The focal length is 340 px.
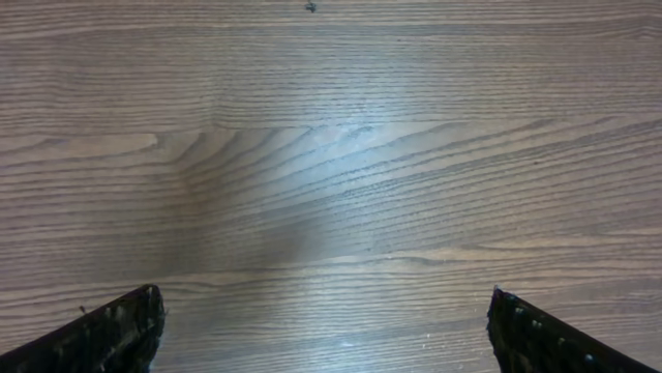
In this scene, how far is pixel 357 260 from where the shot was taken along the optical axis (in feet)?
1.028

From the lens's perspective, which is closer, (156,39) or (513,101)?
(156,39)

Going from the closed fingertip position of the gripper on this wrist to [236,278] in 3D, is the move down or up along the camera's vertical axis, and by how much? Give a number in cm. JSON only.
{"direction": "down", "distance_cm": 4.7}

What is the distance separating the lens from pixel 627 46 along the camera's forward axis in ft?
1.131

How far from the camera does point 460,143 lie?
32.3 centimetres

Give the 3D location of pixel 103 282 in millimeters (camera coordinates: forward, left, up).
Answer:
(284, 194, -81)

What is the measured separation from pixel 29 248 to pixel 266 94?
0.234 metres

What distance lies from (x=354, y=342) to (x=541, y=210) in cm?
22.8

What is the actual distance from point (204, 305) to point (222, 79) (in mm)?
199

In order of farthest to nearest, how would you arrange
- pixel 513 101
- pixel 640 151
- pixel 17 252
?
1. pixel 640 151
2. pixel 513 101
3. pixel 17 252

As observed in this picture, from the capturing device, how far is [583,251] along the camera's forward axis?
346 millimetres

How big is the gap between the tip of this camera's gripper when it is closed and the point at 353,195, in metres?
0.218

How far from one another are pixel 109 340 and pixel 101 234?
0.257 m

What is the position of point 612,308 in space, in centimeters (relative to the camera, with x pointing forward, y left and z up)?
(35.3, -29.8, -12.9)

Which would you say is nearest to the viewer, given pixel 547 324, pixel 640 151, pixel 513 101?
pixel 547 324

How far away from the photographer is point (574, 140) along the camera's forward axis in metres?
0.340

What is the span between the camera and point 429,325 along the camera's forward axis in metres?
0.325

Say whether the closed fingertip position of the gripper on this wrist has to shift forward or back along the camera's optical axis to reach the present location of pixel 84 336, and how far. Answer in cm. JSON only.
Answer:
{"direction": "back", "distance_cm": 3.1}

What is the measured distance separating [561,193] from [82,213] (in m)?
0.448

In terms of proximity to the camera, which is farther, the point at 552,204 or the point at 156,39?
the point at 552,204

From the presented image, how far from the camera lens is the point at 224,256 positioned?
297 millimetres

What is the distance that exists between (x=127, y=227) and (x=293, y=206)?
142 millimetres

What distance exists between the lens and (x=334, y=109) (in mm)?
306

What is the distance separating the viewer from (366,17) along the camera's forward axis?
307mm

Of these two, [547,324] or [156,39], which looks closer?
[547,324]

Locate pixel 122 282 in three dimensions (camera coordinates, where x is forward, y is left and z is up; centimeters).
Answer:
(28.5, 17.9, -8.2)

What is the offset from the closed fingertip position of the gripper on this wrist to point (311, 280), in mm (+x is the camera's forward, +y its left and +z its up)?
(213, 17, -52)
